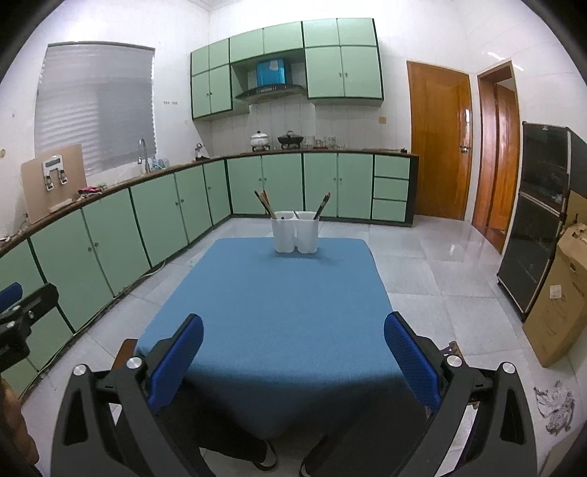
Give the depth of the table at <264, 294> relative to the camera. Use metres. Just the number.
0.57

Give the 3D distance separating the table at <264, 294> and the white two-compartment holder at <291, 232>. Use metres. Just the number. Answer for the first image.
0.24

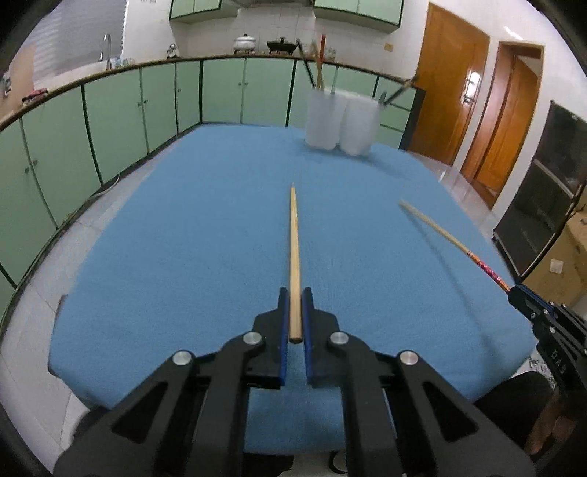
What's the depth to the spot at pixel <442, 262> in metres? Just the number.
0.23

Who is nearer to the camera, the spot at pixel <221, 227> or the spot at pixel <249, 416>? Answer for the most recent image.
spot at pixel <249, 416>

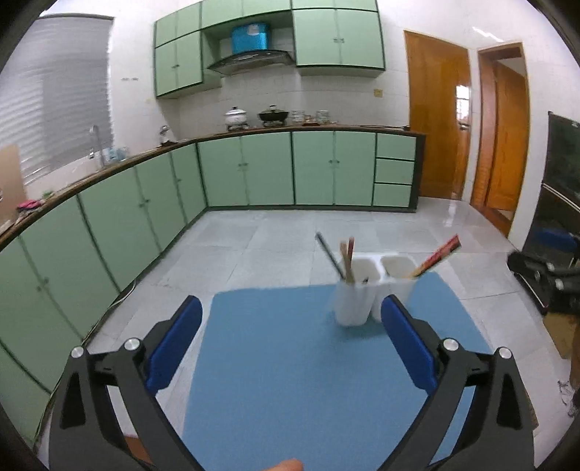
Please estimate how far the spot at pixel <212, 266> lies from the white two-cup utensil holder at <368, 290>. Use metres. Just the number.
1.28

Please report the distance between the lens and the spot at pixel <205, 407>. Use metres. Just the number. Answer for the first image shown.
0.40

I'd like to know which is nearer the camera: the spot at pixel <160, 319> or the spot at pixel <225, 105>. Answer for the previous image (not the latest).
spot at pixel <160, 319>

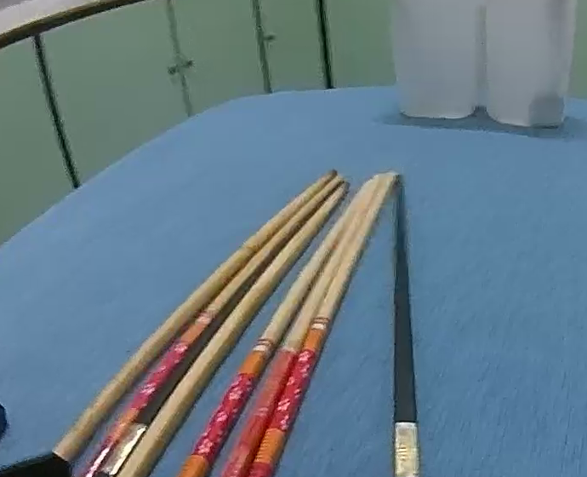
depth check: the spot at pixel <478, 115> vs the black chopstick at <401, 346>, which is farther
spot at pixel <478, 115>

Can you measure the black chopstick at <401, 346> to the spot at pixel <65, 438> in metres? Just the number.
0.12

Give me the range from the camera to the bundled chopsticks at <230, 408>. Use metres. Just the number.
0.16

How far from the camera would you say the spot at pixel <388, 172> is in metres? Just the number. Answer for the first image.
2.03

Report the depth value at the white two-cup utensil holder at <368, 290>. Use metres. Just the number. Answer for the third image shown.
0.35

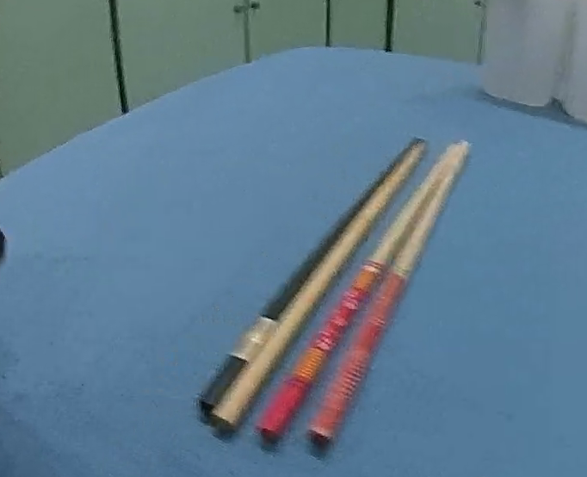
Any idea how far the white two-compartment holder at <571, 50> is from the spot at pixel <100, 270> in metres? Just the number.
0.39

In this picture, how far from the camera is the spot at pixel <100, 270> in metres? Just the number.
0.23

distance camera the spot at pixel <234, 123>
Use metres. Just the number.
0.39

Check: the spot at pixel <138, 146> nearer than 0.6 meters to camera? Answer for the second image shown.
No

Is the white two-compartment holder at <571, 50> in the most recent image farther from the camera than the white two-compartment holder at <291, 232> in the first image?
No

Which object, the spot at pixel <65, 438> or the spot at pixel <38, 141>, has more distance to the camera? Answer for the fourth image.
spot at pixel <38, 141>

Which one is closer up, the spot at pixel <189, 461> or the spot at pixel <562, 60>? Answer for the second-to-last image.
spot at pixel <189, 461>

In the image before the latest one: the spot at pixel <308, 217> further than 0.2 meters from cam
Yes

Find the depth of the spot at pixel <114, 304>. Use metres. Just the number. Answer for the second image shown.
0.14

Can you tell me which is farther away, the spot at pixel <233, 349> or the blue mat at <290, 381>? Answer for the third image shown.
spot at pixel <233, 349>

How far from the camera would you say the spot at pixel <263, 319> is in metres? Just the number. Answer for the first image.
0.48

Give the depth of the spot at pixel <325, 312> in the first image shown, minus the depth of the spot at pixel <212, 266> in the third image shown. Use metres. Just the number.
-0.95

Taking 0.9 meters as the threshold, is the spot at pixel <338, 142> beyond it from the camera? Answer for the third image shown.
Yes

